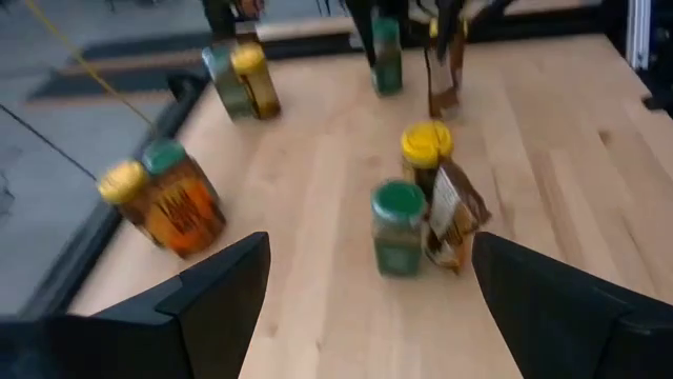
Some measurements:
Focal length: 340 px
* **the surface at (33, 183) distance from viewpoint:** 1921 millimeters
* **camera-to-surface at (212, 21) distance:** 2422 millimeters
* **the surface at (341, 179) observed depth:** 456 millimeters
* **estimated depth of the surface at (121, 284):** 398 millimeters
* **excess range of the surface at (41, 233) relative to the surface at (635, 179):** 1267 millimeters
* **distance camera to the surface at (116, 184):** 352 millimeters
